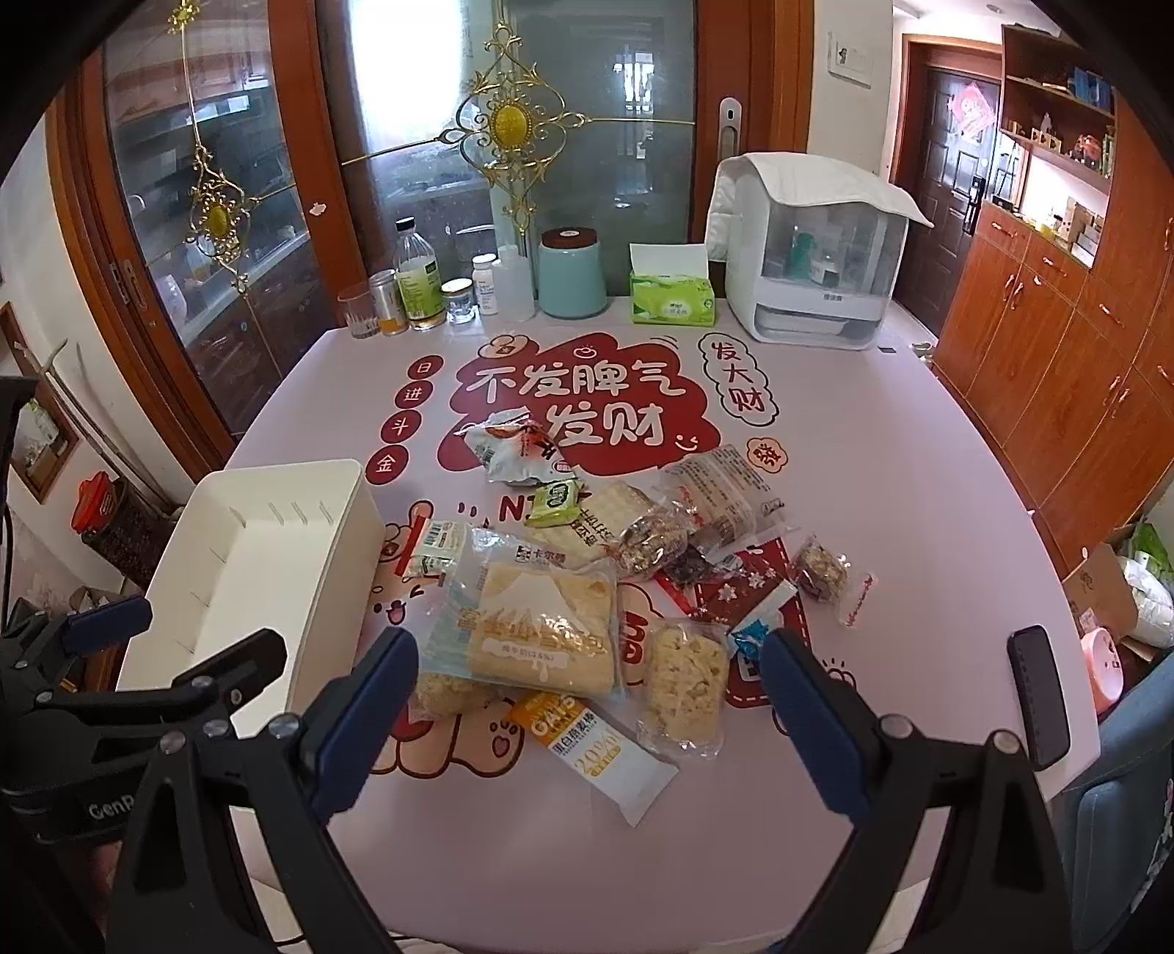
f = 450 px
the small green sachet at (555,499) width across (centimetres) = 4
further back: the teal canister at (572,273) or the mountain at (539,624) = teal canister
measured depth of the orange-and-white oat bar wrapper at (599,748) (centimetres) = 28
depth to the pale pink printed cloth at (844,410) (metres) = 0.52
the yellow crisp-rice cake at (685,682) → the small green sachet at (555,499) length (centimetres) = 20
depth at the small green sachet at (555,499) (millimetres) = 403
